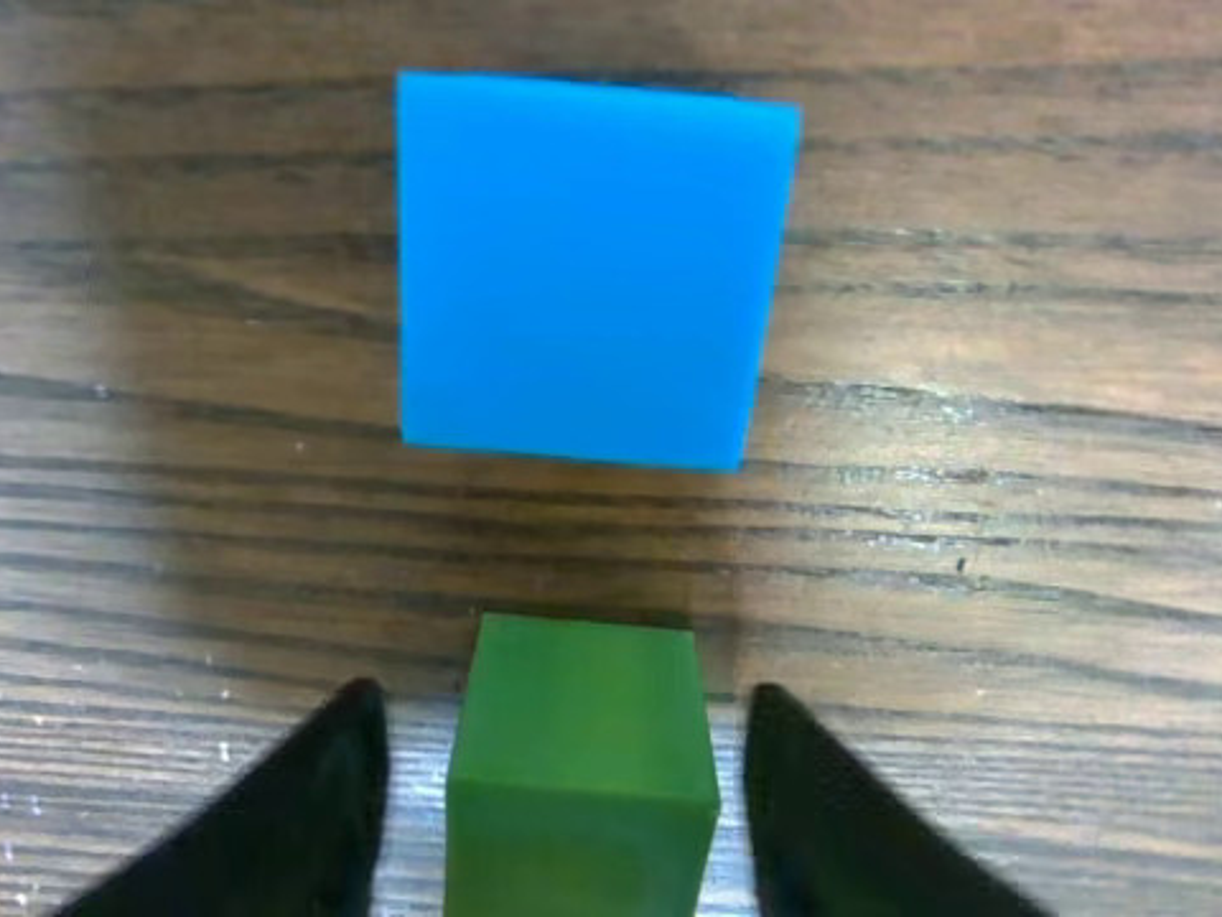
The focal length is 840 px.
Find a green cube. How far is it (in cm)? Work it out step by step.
Position in the image: (584, 767)
Edges: (449, 764), (714, 770)
Apparent span = √((714 - 449)² + (770 - 764)²) = 265 px
Real span ≈ 2.6 cm
Distance = focal length × real span / apparent span = 840 × 2.6 / 265 = 8.2 cm
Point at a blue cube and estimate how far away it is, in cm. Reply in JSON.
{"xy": [596, 266], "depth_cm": 5.9}
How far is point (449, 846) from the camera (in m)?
0.067
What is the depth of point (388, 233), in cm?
8.4
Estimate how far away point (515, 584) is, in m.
0.100
